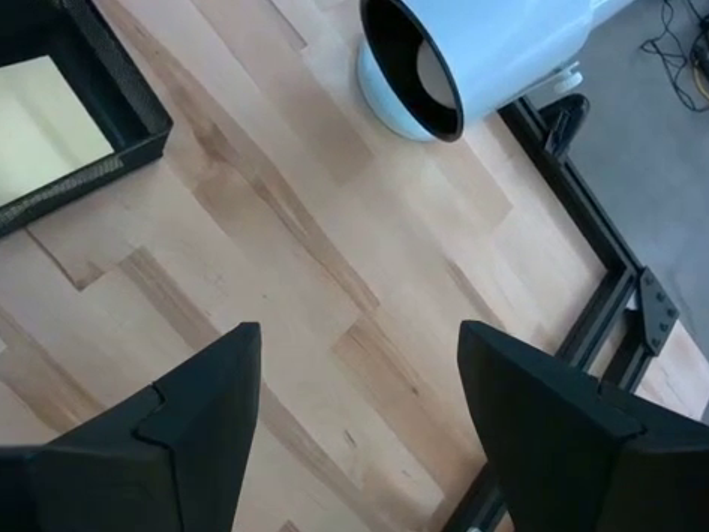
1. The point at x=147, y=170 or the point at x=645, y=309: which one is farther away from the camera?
The point at x=645, y=309
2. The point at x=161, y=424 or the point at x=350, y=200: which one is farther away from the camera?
The point at x=350, y=200
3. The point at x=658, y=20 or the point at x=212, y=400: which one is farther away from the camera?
The point at x=658, y=20
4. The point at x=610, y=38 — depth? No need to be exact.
Roughly 216 cm
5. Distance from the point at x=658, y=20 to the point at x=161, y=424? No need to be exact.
Roughly 296 cm
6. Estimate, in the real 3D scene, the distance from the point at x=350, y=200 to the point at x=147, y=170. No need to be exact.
Roughly 14 cm
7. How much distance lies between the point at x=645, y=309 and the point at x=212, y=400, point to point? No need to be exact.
Roughly 48 cm
